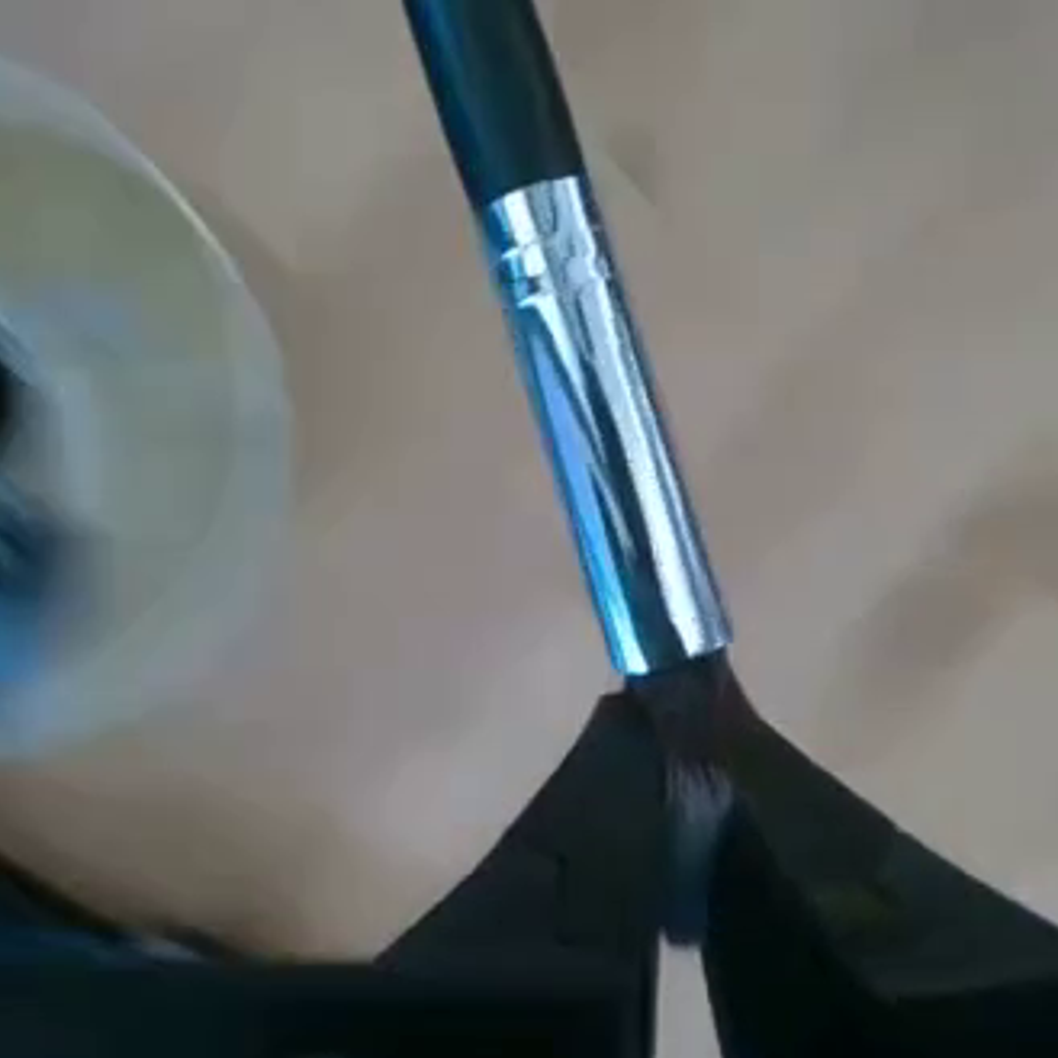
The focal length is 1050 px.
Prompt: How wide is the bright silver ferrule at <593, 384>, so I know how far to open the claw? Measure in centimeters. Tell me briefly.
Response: The real-world width of the bright silver ferrule at <593, 384> is close to 1.0 centimeters.

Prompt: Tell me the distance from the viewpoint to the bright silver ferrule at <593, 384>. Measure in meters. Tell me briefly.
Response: The distance between the lens and the bright silver ferrule at <593, 384> is 0.095 meters.

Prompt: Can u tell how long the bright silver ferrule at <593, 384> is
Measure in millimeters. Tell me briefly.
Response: A ruler laid along the bright silver ferrule at <593, 384> would read about 45 millimeters.

